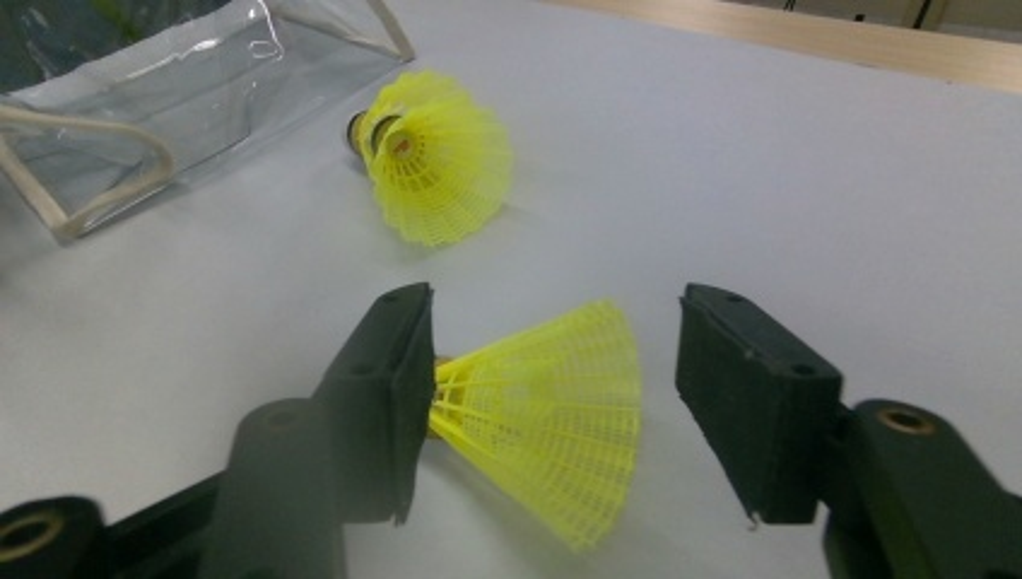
- How much jaw opening does the shuttlecock seen at (x=427, y=138) require, in centimeters? Say it as you would aloud.
- eight centimetres
